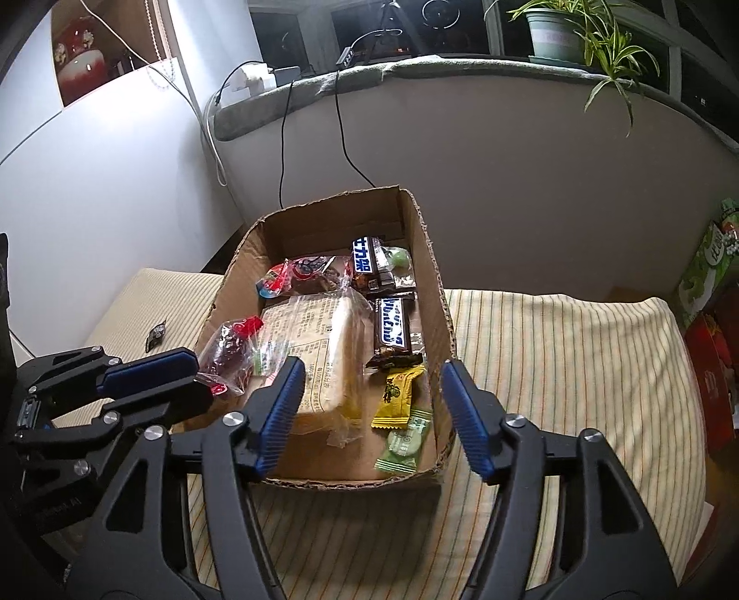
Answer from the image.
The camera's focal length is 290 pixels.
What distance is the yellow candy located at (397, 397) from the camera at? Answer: 0.167 m
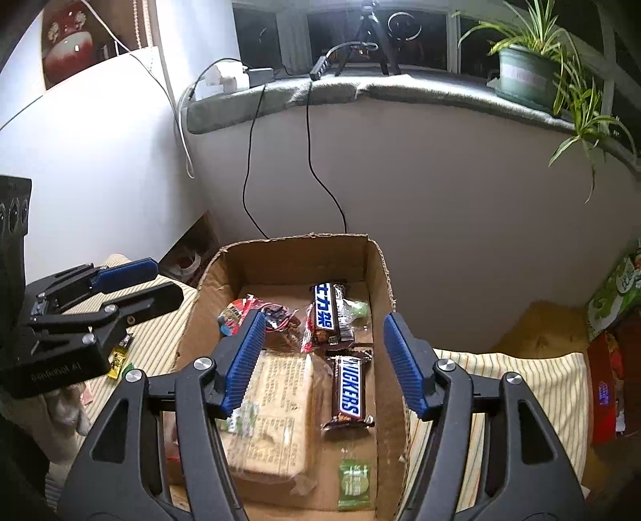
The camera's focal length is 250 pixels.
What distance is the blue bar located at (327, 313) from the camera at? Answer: 0.223 m
